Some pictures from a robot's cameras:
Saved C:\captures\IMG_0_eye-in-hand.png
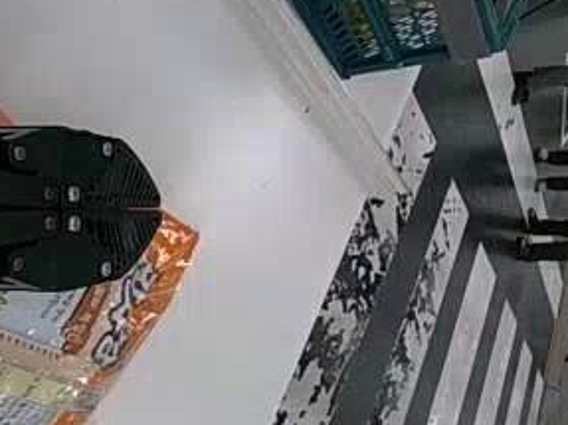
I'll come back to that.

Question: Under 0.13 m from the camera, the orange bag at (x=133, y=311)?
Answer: Nope.

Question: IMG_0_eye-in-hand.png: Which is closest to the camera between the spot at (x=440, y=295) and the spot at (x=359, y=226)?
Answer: The spot at (x=359, y=226).

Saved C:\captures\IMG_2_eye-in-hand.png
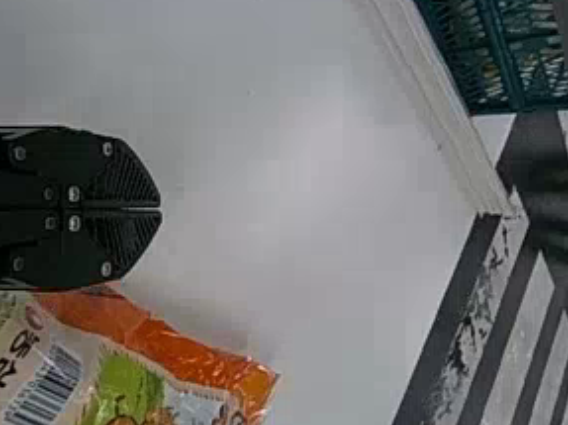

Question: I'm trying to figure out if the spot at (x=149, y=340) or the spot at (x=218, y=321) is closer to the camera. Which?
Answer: The spot at (x=149, y=340).

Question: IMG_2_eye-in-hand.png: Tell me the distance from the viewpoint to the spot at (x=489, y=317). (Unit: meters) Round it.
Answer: 2.5 m.

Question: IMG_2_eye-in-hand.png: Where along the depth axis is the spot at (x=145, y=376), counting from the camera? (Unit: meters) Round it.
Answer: 0.2 m.

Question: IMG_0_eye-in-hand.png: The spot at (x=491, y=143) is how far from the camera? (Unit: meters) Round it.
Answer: 3.1 m.

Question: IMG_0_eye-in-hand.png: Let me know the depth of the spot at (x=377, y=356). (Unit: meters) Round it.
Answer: 2.1 m.

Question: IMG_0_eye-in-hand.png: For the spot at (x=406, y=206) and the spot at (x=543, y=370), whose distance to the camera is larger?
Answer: The spot at (x=543, y=370).

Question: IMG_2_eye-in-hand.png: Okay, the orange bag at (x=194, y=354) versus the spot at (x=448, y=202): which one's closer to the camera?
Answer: The orange bag at (x=194, y=354).

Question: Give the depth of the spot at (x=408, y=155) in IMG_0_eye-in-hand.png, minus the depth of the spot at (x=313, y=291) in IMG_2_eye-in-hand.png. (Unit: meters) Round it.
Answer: 1.8 m.

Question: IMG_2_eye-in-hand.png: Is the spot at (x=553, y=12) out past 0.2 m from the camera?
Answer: Yep.

